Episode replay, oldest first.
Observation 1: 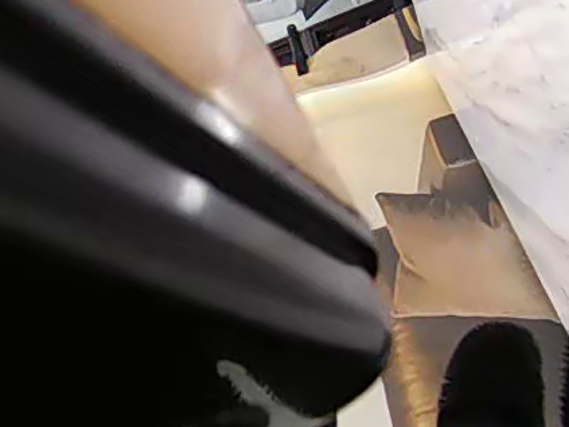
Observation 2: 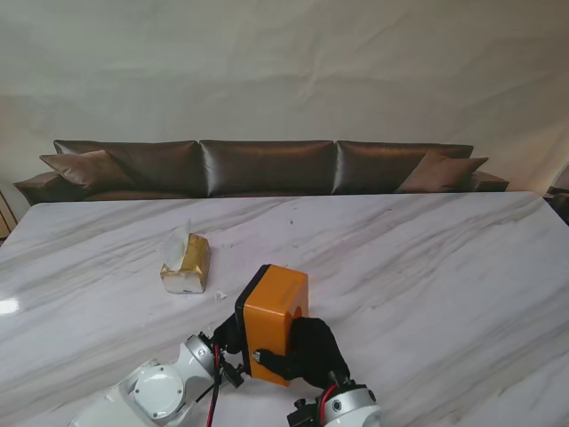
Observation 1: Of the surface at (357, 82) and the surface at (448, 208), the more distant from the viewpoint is the surface at (357, 82).
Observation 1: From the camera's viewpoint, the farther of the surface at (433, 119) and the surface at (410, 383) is the surface at (433, 119).
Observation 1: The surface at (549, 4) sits 0.38 metres from the camera.
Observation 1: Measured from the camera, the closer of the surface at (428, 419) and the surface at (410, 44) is the surface at (428, 419).
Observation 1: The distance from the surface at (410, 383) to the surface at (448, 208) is 0.23 metres.
